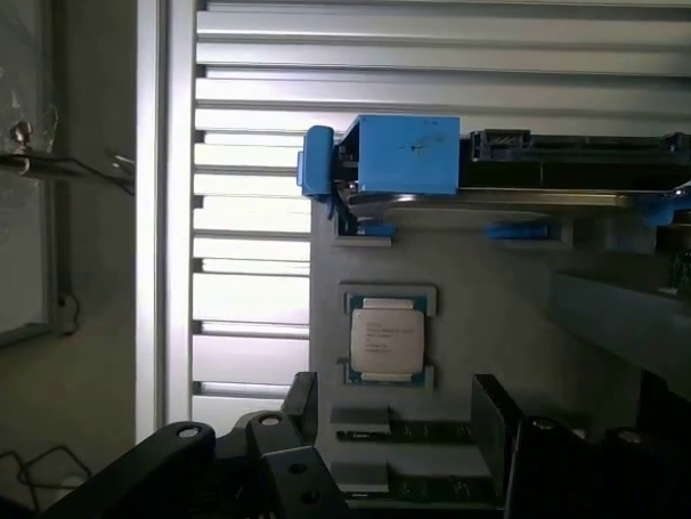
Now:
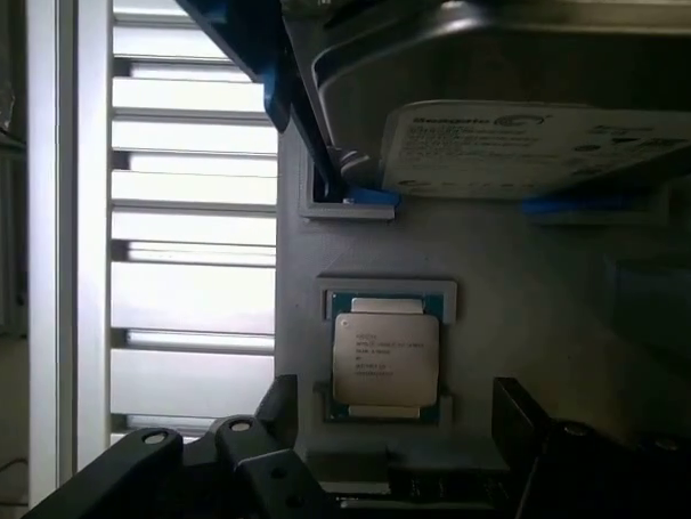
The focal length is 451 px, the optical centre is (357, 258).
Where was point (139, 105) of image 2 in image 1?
[214, 163]
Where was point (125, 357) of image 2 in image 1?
[203, 341]
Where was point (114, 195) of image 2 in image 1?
[195, 226]
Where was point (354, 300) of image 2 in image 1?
[365, 300]
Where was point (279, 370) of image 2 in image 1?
[313, 350]
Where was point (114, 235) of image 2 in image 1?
[195, 254]
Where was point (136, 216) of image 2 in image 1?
[211, 240]
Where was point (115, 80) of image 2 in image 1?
[196, 145]
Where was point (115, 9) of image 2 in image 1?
[197, 97]
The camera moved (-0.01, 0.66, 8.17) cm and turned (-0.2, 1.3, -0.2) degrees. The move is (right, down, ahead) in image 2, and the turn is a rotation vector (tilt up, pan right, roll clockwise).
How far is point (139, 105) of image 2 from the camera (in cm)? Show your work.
In image 1: (214, 163)
Lens distortion: small
Without the rotation = (214, 163) rotated by (0.2, -1.3, 0.2) degrees = (203, 160)
Parallax in x = 203 - 139 = 64 px
Pixels from centre = 203 - 357 = -154 px
Depth = (focal length * move right - pixels from centre * move ahead) / parallax = (451 * (-0.01) - (-154) * 8.17) / 64 = (-4.51 - (-1258.18)) / 64 = 1253.67 / 64 = 19.6 cm
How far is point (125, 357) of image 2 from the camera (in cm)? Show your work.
In image 1: (203, 341)
Lens distortion: small
Without the rotation = (203, 341) rotated by (0.2, -1.3, 0.2) degrees = (191, 339)
Parallax in x = 191 - 125 = 66 px
Pixels from centre = 191 - 357 = -166 px
Depth = (focal length * move right - pixels from centre * move ahead) / parallax = (451 * (-0.01) - (-166) * 8.17) / 66 = (-4.51 - (-1356.22)) / 66 = 1351.71 / 66 = 20.5 cm
